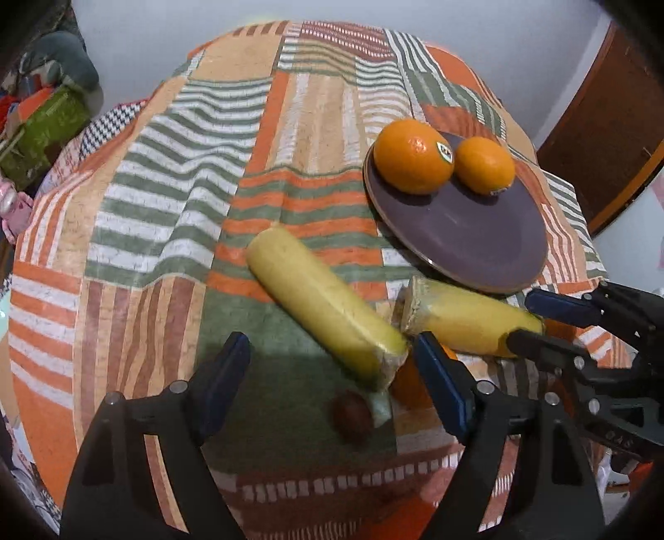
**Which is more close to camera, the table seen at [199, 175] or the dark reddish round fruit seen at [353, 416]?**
The dark reddish round fruit.

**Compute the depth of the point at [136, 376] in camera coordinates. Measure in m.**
0.100 metres.

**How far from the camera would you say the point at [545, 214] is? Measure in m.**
0.231 metres.

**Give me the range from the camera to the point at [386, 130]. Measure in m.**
0.179 metres.

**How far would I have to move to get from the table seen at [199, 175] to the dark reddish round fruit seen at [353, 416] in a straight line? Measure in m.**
0.201 metres.

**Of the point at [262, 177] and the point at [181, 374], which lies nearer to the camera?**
The point at [181, 374].

